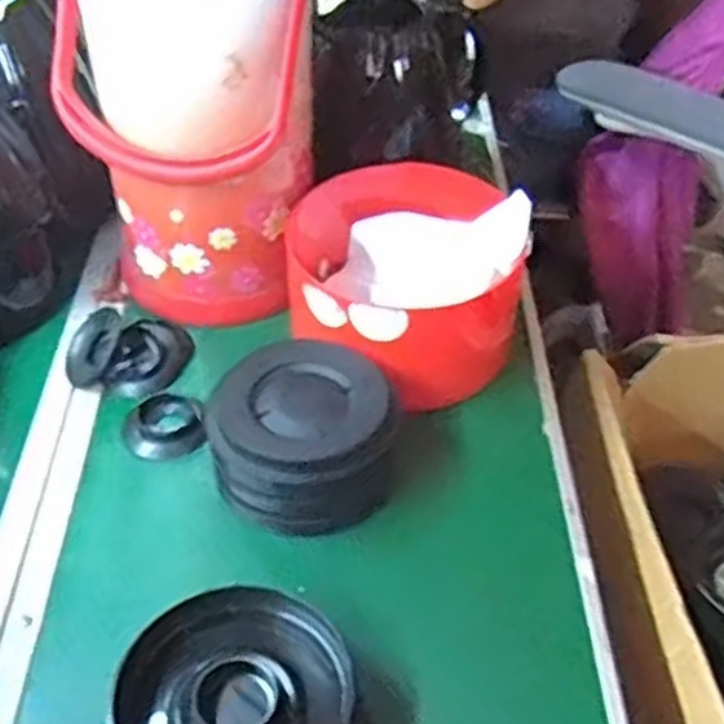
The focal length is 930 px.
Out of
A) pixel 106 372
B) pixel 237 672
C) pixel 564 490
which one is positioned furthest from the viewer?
pixel 106 372

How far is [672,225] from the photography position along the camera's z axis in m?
1.200

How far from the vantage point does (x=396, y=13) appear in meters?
0.711

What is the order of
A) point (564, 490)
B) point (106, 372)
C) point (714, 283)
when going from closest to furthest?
point (564, 490) → point (106, 372) → point (714, 283)

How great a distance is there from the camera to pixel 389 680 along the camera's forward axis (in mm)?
535

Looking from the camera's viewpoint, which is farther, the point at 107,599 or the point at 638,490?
the point at 638,490

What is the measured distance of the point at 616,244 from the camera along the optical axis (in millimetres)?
1193

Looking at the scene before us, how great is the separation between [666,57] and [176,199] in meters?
0.863

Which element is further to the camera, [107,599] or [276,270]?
[276,270]

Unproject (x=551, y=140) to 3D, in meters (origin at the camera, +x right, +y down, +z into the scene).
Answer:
(0.265, -0.311, 1.297)

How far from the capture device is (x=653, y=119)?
3.573 feet

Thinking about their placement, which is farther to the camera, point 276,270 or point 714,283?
point 714,283

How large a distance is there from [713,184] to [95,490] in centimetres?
93.4

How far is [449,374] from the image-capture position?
674mm

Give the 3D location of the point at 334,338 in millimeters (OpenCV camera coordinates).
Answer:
(-19, -16, 643)

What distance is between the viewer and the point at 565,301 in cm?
164.7

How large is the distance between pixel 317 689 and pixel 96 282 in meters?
0.399

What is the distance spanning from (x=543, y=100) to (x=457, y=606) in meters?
0.887

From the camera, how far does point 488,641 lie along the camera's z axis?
0.556m

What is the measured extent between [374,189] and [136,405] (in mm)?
250

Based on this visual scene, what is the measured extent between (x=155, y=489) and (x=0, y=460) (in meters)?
0.116

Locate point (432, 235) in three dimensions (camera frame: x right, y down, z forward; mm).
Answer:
(56, -100, 738)

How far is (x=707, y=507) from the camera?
813 mm
